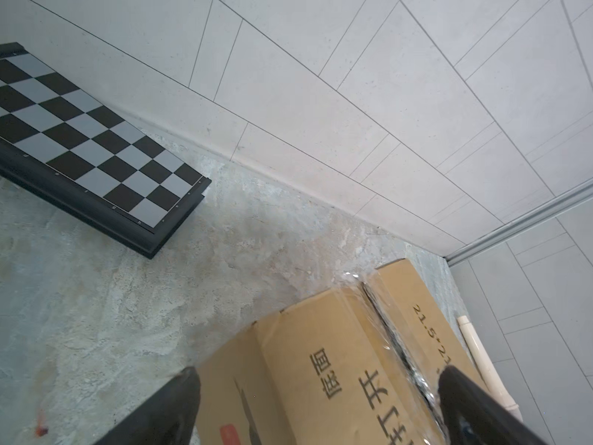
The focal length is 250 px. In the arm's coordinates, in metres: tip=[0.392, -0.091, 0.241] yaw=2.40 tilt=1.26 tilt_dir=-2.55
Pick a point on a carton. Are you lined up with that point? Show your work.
Carton: pixel (321, 369)
Spot straight below the gripper: (176, 435)
Gap right in the picture: about 0.037 m
Gap up in the picture: about 0.019 m
Picture right, in the arm's axes = (cos(yaw), sin(yaw)) = (cos(2.40), sin(2.40)) = (-0.737, 0.675)
Picture up, in the arm's axes = (-sin(yaw), cos(yaw)) = (-0.675, -0.737)
Move = gap right * picture right + gap up * picture up = 0.037 * (-0.737, 0.675) + 0.019 * (-0.675, -0.737) = (-0.040, 0.011) m
New position = tip + move = (0.392, -0.091) + (-0.040, 0.011) = (0.352, -0.080) m
Distance to move = sqrt((-0.040)^2 + 0.011^2) = 0.041 m
Lined up (within 0.02 m)? 0.041 >= 0.02, so no
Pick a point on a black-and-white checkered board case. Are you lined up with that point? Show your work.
Black-and-white checkered board case: pixel (71, 135)
Spot straight below the gripper: (176, 435)
Gap right in the picture: about -0.204 m
Gap up in the picture: about 0.243 m
Picture right, in the arm's axes = (cos(yaw), sin(yaw)) = (cos(2.40), sin(2.40)) = (-0.737, 0.675)
Picture up, in the arm's axes = (-sin(yaw), cos(yaw)) = (-0.675, -0.737)
Move = gap right * picture right + gap up * picture up = -0.204 * (-0.737, 0.675) + 0.243 * (-0.675, -0.737) = (-0.014, -0.317) m
New position = tip + move = (0.392, -0.091) + (-0.014, -0.317) = (0.378, -0.408) m
Distance to move = sqrt((-0.014)^2 + (-0.317)^2) = 0.317 m
Lined up (within 0.02 m)? 0.317 >= 0.02, so no
